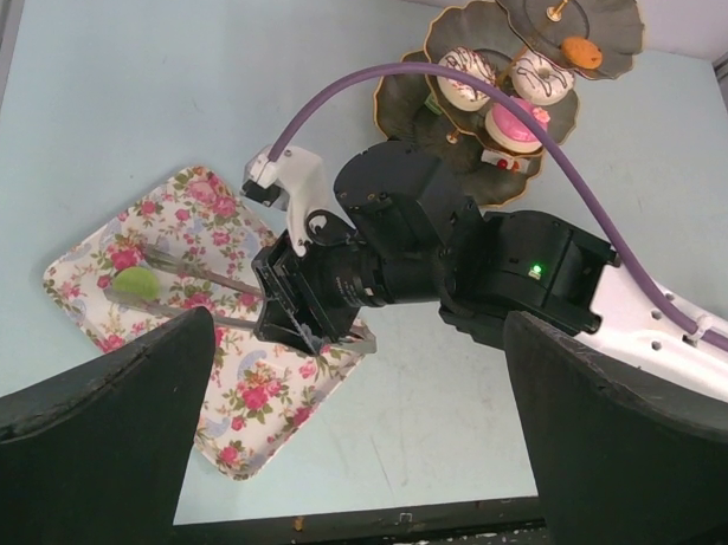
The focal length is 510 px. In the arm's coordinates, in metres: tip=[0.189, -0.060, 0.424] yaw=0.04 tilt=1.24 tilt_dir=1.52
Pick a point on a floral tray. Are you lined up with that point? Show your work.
Floral tray: pixel (269, 384)
Where the gripper would land if lowered vertically: (259, 410)
Error right in the picture ≈ 0.008 m
Error up in the picture ≈ 0.027 m
Picture right, in the arm's axes = (cos(yaw), sin(yaw)) = (cos(0.04), sin(0.04)) = (0.999, 0.040)
Picture up, in the arm's axes = (-sin(yaw), cos(yaw)) = (-0.040, 0.999)
Move = error right * picture right + error up * picture up = 0.008 * (0.999, 0.040) + 0.027 * (-0.040, 0.999) = (0.007, 0.027) m
Goal = tip + move = (0.189, -0.060) + (0.007, 0.027) = (0.196, -0.033) m
Distance to move = sqrt(0.007^2 + 0.027^2) = 0.028 m
Lined up (within 0.02 m)? 0.028 >= 0.02, so no
